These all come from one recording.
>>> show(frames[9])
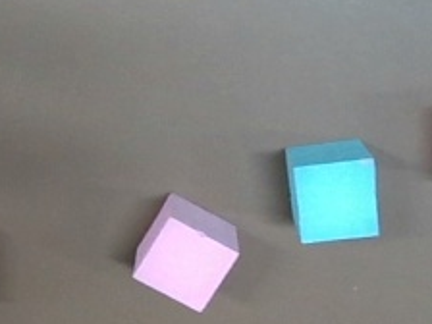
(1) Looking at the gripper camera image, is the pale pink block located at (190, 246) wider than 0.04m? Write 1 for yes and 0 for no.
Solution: 1
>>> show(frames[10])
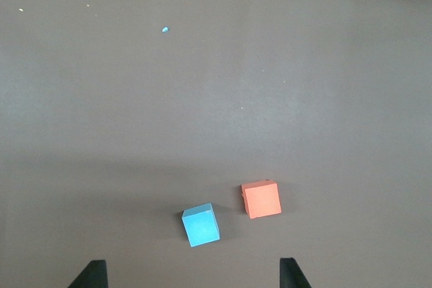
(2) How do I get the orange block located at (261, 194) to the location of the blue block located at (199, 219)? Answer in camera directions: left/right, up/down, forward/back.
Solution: 0.118m left, 0.048m down, 0.004m forward
